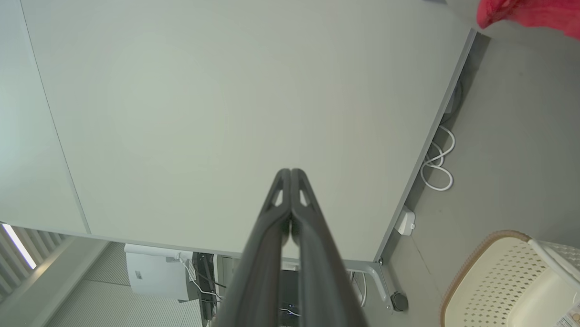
How much more remote from the camera is pixel x=371, y=235 than pixel x=309, y=16, in inches?
roughly 13.5 inches
Along the viewing direction, how far away is the clothing at pixel x=538, y=13, in inches?
roughly 6.8 inches
I'd like the distance from the camera to pixel x=276, y=123. I need it in inches.
roughly 27.0 inches
How far off is pixel x=433, y=163 from whoever took this picture, in inches?
roughly 30.3 inches
Estimate depth: pixel x=370, y=100. I need it in inches.
roughly 25.6 inches
